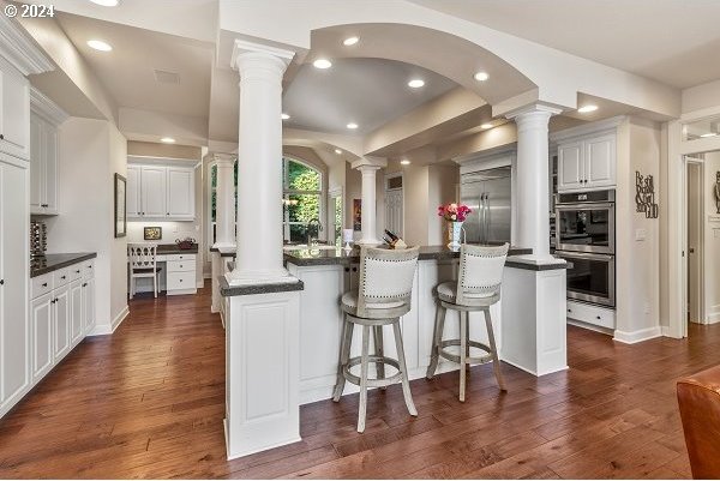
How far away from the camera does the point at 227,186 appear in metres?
5.25

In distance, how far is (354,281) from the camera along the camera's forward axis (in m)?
2.73

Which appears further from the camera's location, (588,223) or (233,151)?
(233,151)

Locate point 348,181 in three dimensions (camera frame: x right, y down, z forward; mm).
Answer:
(-274, -1413, 8867)

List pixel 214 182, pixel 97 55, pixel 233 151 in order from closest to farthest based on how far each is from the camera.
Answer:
pixel 97 55
pixel 233 151
pixel 214 182

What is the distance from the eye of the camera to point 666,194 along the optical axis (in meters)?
4.06

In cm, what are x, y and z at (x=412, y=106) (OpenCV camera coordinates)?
(67, -172, 472)

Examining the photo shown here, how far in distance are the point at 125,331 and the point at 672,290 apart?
6.16 meters

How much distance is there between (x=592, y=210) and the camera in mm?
4230

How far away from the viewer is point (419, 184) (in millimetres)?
7023

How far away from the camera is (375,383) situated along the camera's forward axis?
2.28 m

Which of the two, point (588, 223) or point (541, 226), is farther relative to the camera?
point (588, 223)

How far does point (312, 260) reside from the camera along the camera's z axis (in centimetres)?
232

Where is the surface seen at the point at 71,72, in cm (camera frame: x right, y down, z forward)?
(-230, -134, 294)

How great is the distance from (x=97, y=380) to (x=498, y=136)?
5.24 m

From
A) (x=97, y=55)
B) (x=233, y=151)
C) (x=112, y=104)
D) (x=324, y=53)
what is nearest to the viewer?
(x=324, y=53)

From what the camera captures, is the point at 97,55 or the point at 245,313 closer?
the point at 245,313

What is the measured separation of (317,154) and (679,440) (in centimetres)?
890

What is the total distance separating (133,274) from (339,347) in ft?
17.3

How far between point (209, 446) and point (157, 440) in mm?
316

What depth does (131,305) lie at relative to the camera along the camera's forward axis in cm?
571

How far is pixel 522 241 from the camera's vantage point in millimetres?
3303

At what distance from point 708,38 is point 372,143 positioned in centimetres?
396
